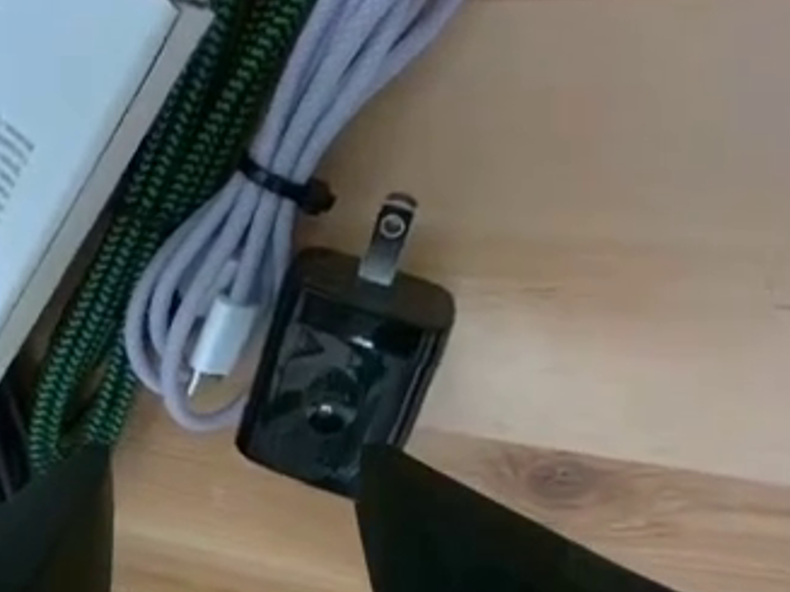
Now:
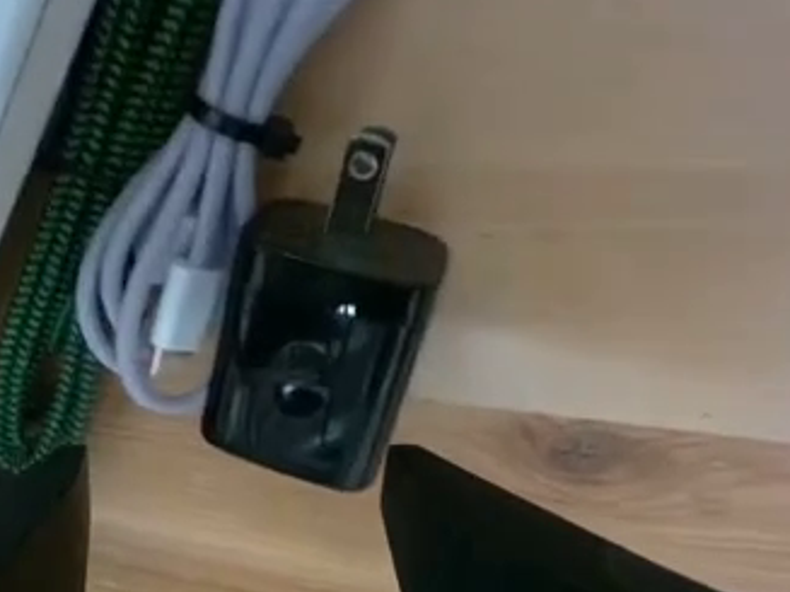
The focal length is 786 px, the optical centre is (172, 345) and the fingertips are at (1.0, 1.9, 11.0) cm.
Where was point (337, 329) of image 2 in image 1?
[366, 360]
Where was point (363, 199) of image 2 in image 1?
[390, 254]
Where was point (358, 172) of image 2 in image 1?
[388, 231]
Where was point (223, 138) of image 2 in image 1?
[269, 194]
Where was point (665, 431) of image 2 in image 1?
[626, 462]
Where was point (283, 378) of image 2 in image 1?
[319, 399]
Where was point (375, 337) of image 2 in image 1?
[397, 369]
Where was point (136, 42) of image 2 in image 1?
[197, 107]
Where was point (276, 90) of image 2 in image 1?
[318, 157]
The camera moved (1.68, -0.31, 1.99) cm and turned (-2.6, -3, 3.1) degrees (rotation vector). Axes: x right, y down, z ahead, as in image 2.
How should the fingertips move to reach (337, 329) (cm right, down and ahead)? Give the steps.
In image 1: (366, 360)
Lens distortion: small
With the camera's turn undone = (366, 360) rotated by (2.6, 3, -3.1) degrees = (410, 312)
Shift in x = 410 - 337 = 73 px
Pixels from centre = 410 - 172 = 238 px
Depth = (focal length * move right - pixels from centre * move ahead) / shift = (786 * 1.68 - 238 * 1.99) / 73 = (1320.48 - 473.62) / 73 = 846.86 / 73 = 11.6 cm
Right of the camera = (x - centre x) * depth / focal length = (337 - 172) * 11.6 / 786 = 2.4 cm
Down from the camera = (y - centre y) * depth / focal length = (329 - 345) * 11.6 / 786 = -0.2 cm
Offset = (right, down, depth) - fingertips = (2.4, -0.2, 11.6) - (1.0, 1.9, 11.0) = (1.4, -2.1, 0.6) cm
Would the fingertips close on that exact spot? maybe
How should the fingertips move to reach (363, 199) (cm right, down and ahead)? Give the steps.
In image 1: (390, 254)
Lens distortion: small
With the camera's turn undone = (390, 254) rotated by (2.6, 3, -3.1) degrees = (430, 203)
Shift in x = 430 - 363 = 67 px
Pixels from centre = 430 - 172 = 258 px
Depth = (focal length * move right - pixels from centre * move ahead) / shift = (786 * 1.68 - 258 * 1.99) / 67 = (1320.48 - 513.42) / 67 = 807.06 / 67 = 12.0 cm
Right of the camera = (x - centre x) * depth / focal length = (363 - 172) * 12.0 / 786 = 2.9 cm
Down from the camera = (y - centre y) * depth / focal length = (199 - 345) * 12.0 / 786 = -2.2 cm
Offset = (right, down, depth) - fingertips = (2.9, -2.2, 12.0) - (1.0, 1.9, 11.0) = (1.9, -4.1, 1.0) cm
Would the fingertips close on that exact spot? no
